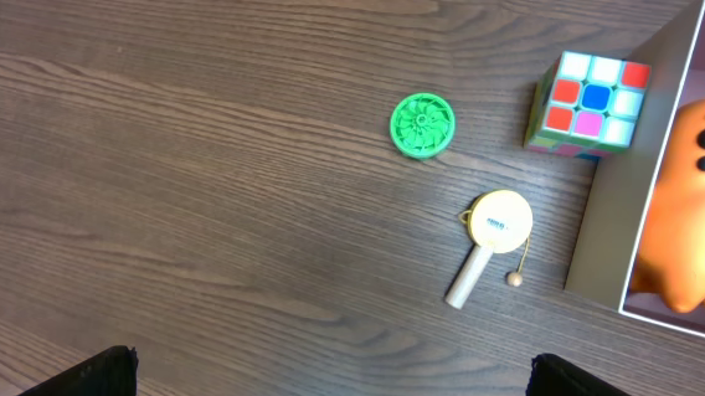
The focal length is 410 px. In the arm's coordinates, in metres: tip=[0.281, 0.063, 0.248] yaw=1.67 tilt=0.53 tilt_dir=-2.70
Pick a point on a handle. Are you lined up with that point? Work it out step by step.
Handle: at (480, 253)
Spot straight below the gripper: (392, 276)
Gap right in the picture ≈ 0.071 m
Gap up in the picture ≈ 0.021 m
Picture right, in the arm's axes = (cos(yaw), sin(yaw)) = (cos(1.67), sin(1.67)) = (-0.099, 0.995)
Picture up, in the arm's axes = (-sin(yaw), cos(yaw)) = (-0.995, -0.099)
Move = gap right · picture right + gap up · picture up = 0.071 · (-0.099, 0.995) + 0.021 · (-0.995, -0.099) = (-0.028, 0.069) m
Target = tip + move = (0.281, 0.063) + (-0.028, 0.069) = (0.253, 0.132) m
Length of the move = √((-0.028)² + 0.069²) = 0.074 m
Lined up (within 0.02 m)? 0.074 ≥ 0.02, so no
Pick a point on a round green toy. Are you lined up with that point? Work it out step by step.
Round green toy: at (423, 117)
Spot straight below the gripper: (392, 276)
Gap right in the picture ≈ 0.027 m
Gap up in the picture ≈ 0.129 m
Picture right, in the arm's axes = (cos(yaw), sin(yaw)) = (cos(1.67), sin(1.67)) = (-0.099, 0.995)
Picture up, in the arm's axes = (-sin(yaw), cos(yaw)) = (-0.995, -0.099)
Move = gap right · picture right + gap up · picture up = 0.027 · (-0.099, 0.995) + 0.129 · (-0.995, -0.099) = (-0.131, 0.014) m
Target = tip + move = (0.281, 0.063) + (-0.131, 0.014) = (0.150, 0.077) m
Length of the move = √((-0.131)² + 0.014²) = 0.132 m
Lined up (within 0.02 m)? 0.132 ≥ 0.02, so no
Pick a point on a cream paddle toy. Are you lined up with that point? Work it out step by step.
Cream paddle toy: at (498, 219)
Spot straight below the gripper: (392, 276)
Gap right in the picture ≈ 0.084 m
Gap up in the picture ≈ 0.048 m
Picture right, in the arm's axes = (cos(yaw), sin(yaw)) = (cos(1.67), sin(1.67)) = (-0.099, 0.995)
Picture up, in the arm's axes = (-sin(yaw), cos(yaw)) = (-0.995, -0.099)
Move = gap right · picture right + gap up · picture up = 0.084 · (-0.099, 0.995) + 0.048 · (-0.995, -0.099) = (-0.056, 0.079) m
Target = tip + move = (0.281, 0.063) + (-0.056, 0.079) = (0.225, 0.142) m
Length of the move = √((-0.056)² + 0.079²) = 0.097 m
Lined up (within 0.02 m)? 0.097 ≥ 0.02, so no
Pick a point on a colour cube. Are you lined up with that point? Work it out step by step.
Colour cube: at (591, 87)
Spot straight below the gripper: (392, 276)
Gap right in the picture ≈ 0.136 m
Gap up in the picture ≈ 0.134 m
Picture right, in the arm's axes = (cos(yaw), sin(yaw)) = (cos(1.67), sin(1.67)) = (-0.099, 0.995)
Picture up, in the arm's axes = (-sin(yaw), cos(yaw)) = (-0.995, -0.099)
Move = gap right · picture right + gap up · picture up = 0.136 · (-0.099, 0.995) + 0.134 · (-0.995, -0.099) = (-0.147, 0.122) m
Target = tip + move = (0.281, 0.063) + (-0.147, 0.122) = (0.134, 0.185) m
Length of the move = √((-0.147)² + 0.122²) = 0.191 m
Lined up (within 0.02 m)? 0.191 ≥ 0.02, so no
